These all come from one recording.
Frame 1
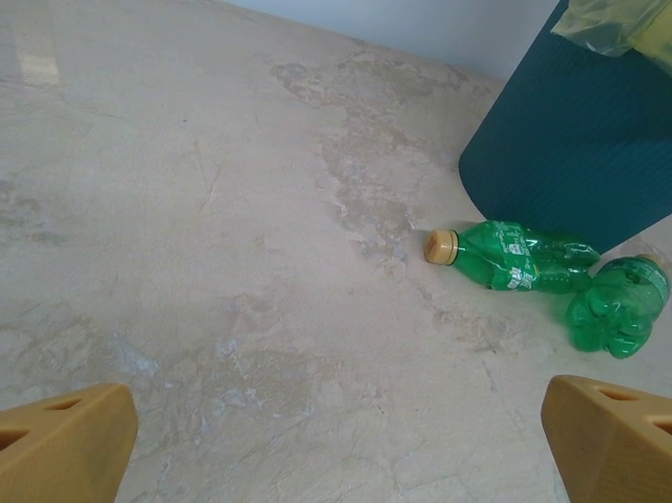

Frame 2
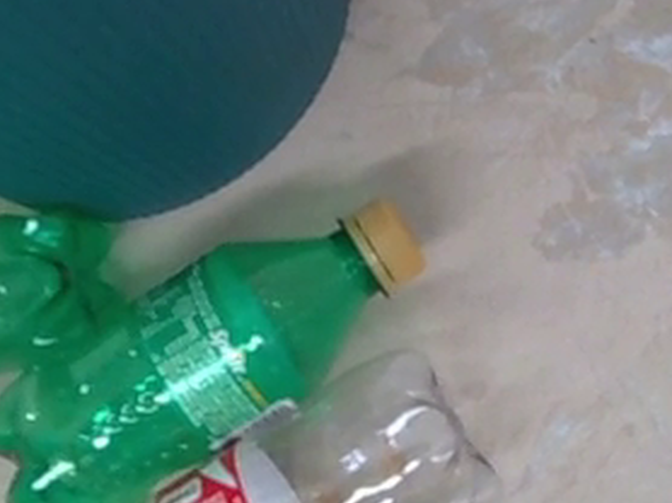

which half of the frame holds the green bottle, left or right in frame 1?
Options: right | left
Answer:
right
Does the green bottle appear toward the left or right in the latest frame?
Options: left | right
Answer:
left
